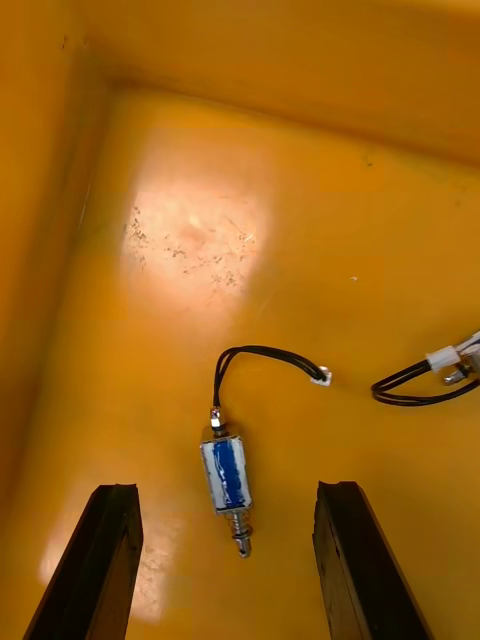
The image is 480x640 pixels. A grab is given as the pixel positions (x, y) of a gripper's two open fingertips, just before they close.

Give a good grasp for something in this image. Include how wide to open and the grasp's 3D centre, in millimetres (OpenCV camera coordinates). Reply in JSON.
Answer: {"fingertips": [[188, 492], [279, 464]], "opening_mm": 39, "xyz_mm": [1, 68, 158]}

